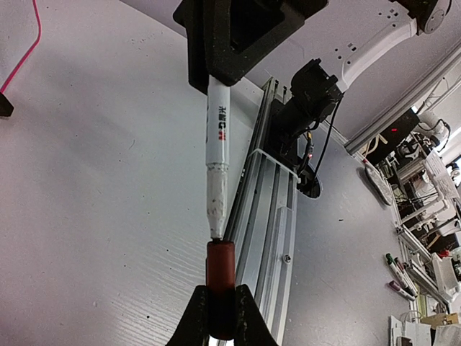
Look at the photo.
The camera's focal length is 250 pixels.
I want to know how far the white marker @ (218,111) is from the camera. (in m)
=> 0.100 meters
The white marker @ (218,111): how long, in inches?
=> 2.6 inches
